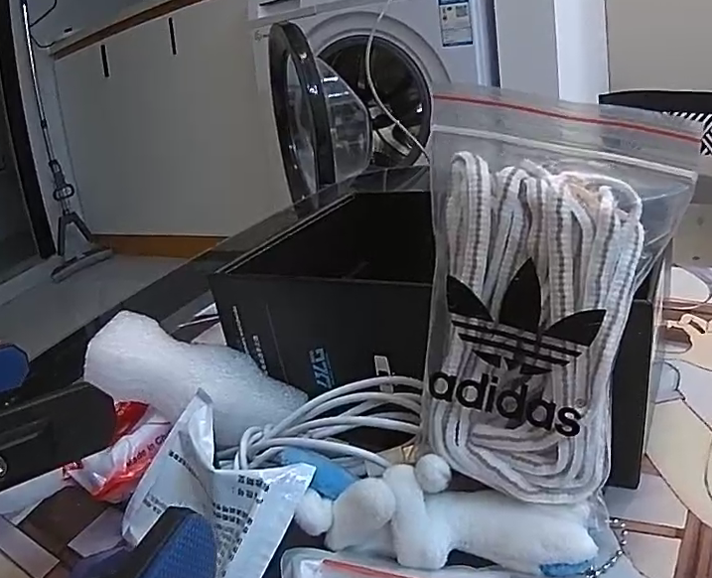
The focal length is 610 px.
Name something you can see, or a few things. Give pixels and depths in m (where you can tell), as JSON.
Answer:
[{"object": "grey pouch", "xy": [230, 514], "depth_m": 0.178}, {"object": "plush toy", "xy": [459, 529], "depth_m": 0.168}, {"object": "cable", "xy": [330, 420]}, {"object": "box", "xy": [330, 296], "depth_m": 0.226}, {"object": "foam roll", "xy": [181, 370], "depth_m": 0.233}]

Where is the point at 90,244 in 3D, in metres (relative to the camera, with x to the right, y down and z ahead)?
(-1.090, -0.196, 2.323)

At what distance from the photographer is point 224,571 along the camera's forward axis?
166 millimetres

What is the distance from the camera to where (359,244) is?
348mm

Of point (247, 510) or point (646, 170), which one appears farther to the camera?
point (247, 510)

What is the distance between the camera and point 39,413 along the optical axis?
0.143 metres

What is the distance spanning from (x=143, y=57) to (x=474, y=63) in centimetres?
118.8

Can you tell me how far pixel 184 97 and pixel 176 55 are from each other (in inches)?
5.51

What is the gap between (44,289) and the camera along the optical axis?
2.127 meters

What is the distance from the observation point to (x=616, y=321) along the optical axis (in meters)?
0.149

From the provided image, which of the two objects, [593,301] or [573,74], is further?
[573,74]

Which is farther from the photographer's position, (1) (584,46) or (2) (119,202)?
(2) (119,202)

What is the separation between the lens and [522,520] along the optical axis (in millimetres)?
162

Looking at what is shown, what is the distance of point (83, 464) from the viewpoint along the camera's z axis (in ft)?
0.763

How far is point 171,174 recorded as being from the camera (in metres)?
1.971

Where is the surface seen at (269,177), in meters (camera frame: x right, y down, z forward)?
(-0.256, -0.324, 1.747)

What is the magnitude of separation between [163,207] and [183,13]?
68.1 cm

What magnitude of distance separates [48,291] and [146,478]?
7.136 feet
